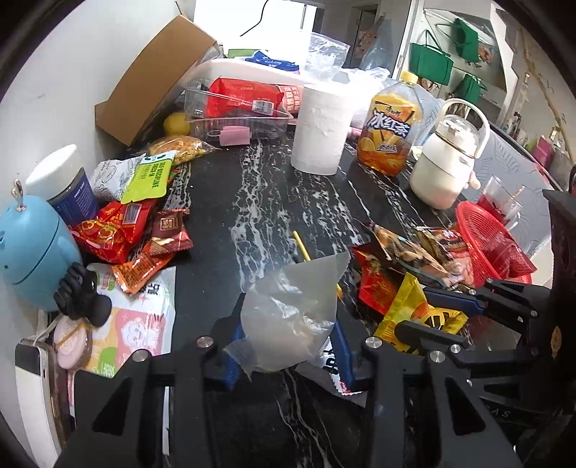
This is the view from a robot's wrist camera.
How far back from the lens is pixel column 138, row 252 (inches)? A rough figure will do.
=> 7 in
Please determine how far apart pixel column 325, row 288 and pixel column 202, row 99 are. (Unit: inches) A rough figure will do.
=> 15 in
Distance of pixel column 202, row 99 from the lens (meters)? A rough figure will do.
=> 0.31 m
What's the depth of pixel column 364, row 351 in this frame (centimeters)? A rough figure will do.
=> 7 cm
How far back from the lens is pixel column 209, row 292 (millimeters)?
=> 176 mm
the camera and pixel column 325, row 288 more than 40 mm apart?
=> yes
